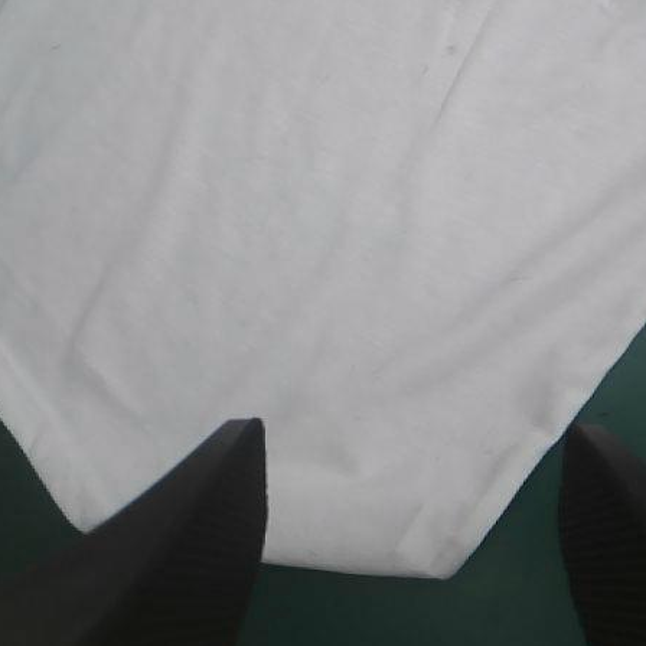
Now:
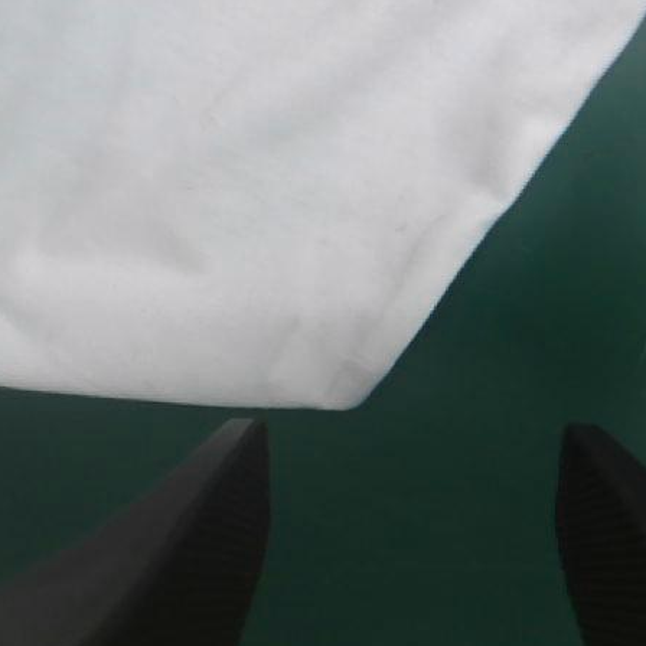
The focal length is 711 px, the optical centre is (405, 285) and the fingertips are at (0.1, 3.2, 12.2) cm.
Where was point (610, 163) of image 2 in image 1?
[615, 418]
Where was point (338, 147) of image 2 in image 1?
[452, 400]
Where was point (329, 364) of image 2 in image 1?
[437, 539]
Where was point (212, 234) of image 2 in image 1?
[368, 449]
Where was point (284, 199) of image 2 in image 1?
[416, 430]
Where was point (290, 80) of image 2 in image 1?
[426, 358]
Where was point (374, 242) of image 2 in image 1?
[471, 460]
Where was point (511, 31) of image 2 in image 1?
[558, 341]
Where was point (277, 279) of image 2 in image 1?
[408, 479]
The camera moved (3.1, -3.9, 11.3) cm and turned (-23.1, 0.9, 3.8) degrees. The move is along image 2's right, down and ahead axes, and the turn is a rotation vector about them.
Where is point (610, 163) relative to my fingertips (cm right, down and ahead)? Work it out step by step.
In image 1: (615, 418)
Lens distortion: small
Corrected for the turn = (615, 418) rotated by (23.1, -0.9, -3.8) degrees = (604, 113)
Disparity in y = 113 - 163 = -50 px
Pixels from centre = 113 - 285 = -172 px
Depth = (focal length * move down - pixels from centre * move ahead) / disparity = (711 * (-3.9) - (-172) * 11.3) / (-50) = (-2772.9 - (-1943.6)) / (-50) = -829.3 / (-50) = 16.6 cm
Right of the camera = (x - centre x) * depth / focal length = (610 - 405) * 16.6 / 711 = 4.8 cm
Down from the camera = (y - centre y) * depth / focal length = (163 - 285) * 16.6 / 711 = -2.8 cm
From the fingertips = (right, down, depth) - fingertips = (4.8, -2.8, 16.6) - (0.1, 3.2, 12.2) = (4.7, -6.0, 4.4) cm
Would closing now pinch that exact spot? no
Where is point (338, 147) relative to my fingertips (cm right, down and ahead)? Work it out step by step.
In image 1: (452, 400)
Lens distortion: small
Corrected for the turn = (452, 400) rotated by (23.1, -0.9, -3.8) degrees = (439, 106)
Disparity in x = 439 - 338 = 101 px
Pixels from centre = 439 - 405 = 34 px
Depth = (focal length * move right - pixels from centre * move ahead) / disparity = (711 * 3.1 - 34 * 11.3) / 101 = (2204.1 - 384.2) / 101 = 1819.9 / 101 = 18.0 cm
Right of the camera = (x - centre x) * depth / focal length = (338 - 405) * 18.0 / 711 = -1.7 cm
Down from the camera = (y - centre y) * depth / focal length = (147 - 285) * 18.0 / 711 = -3.5 cm
From the fingertips = (right, down, depth) - fingertips = (-1.7, -3.5, 18.0) - (0.1, 3.2, 12.2) = (-1.8, -6.7, 5.8) cm
Would closing now pinch that exact spot? no
